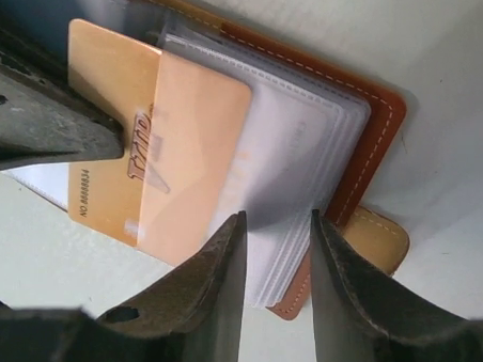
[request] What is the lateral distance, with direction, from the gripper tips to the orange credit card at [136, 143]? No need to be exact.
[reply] 2 inches left
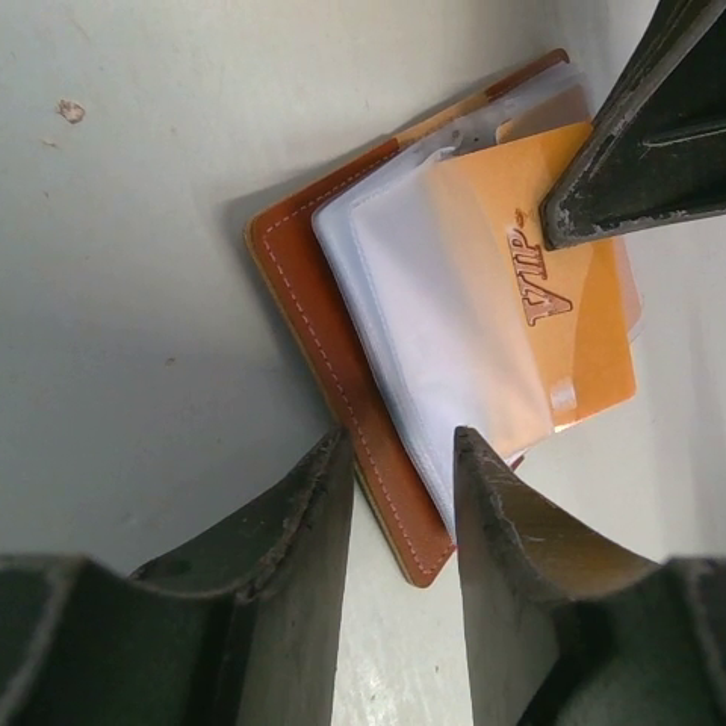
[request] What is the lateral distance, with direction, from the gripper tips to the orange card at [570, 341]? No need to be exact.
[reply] 2 inches right
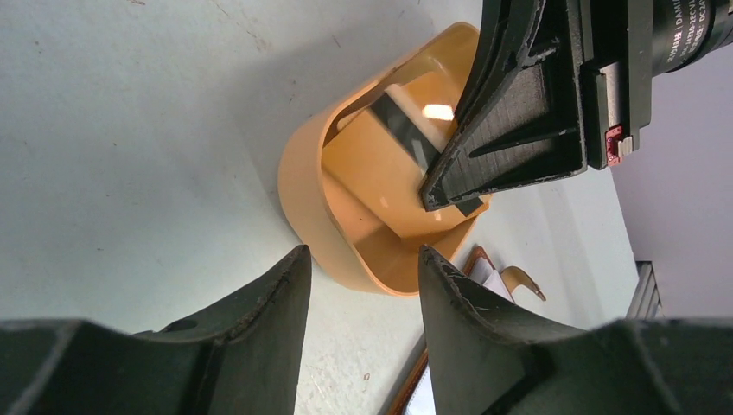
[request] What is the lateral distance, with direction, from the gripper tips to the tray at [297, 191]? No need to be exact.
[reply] 1 inch left
